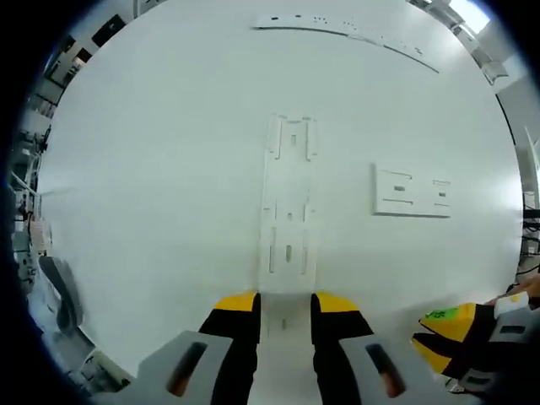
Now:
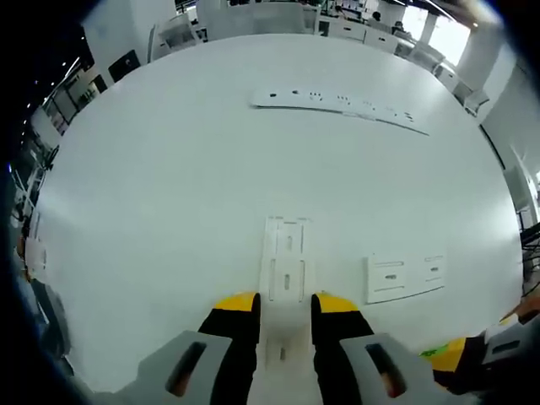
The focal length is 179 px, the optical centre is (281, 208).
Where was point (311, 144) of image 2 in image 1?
[316, 57]
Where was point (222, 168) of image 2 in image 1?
[223, 79]
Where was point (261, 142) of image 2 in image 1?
[264, 55]
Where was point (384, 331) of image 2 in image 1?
[392, 248]
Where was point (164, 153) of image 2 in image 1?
[161, 80]
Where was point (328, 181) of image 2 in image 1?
[334, 89]
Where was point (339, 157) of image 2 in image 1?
[345, 70]
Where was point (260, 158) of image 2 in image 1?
[263, 68]
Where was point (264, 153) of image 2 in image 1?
[267, 64]
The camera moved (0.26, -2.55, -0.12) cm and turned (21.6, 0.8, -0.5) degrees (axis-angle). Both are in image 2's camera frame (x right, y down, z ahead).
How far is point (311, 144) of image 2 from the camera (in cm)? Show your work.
Match in image 1: (316, 57)
Lens distortion: too large to triangulate
Depth ≈ 17.1 cm
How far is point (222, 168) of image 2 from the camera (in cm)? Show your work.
Match in image 1: (223, 79)
Lens distortion: too large to triangulate
Depth ≈ 16.1 cm
